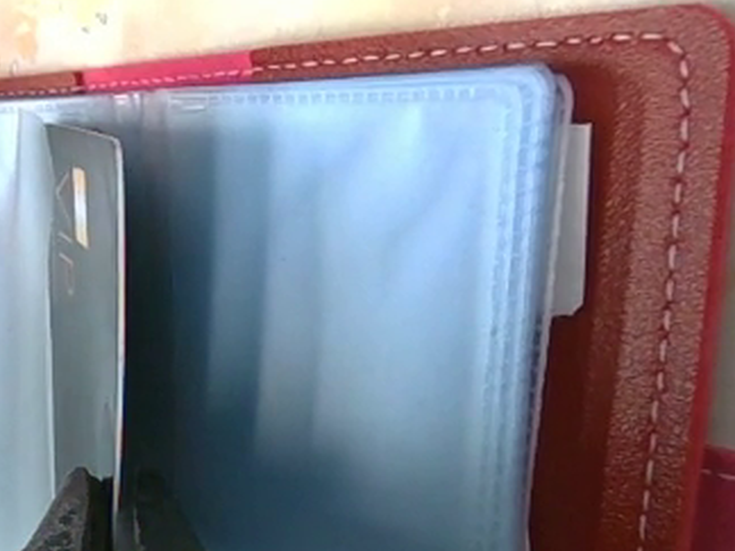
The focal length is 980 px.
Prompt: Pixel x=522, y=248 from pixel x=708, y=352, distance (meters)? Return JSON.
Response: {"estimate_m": 0.020}

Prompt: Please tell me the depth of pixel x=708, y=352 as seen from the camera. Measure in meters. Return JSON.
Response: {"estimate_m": 0.101}

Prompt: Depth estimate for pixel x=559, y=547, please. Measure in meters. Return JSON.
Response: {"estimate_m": 0.111}

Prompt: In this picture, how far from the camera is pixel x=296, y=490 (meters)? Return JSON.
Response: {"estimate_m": 0.124}

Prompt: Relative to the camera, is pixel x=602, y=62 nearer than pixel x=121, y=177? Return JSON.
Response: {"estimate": true}

